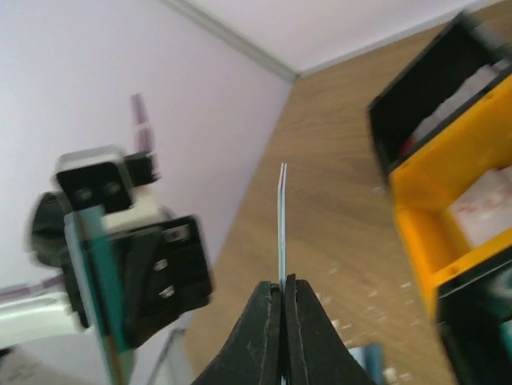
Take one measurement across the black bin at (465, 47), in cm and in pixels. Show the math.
True span ≈ 17.2 cm
Edge pixels: (373, 139), (495, 35)
Apparent span = sqrt((495 - 373)^2 + (139 - 35)^2) = 160 px
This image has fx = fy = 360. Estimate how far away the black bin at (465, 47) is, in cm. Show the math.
Distance = focal length * true span / apparent span = 360 * 17.2 / 160 = 38.7 cm
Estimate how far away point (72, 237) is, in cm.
15.2
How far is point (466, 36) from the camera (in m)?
0.358
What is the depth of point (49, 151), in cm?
74.8
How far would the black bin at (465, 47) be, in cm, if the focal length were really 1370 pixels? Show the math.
Distance = focal length * true span / apparent span = 1370 * 17.2 / 160 = 147.3 cm
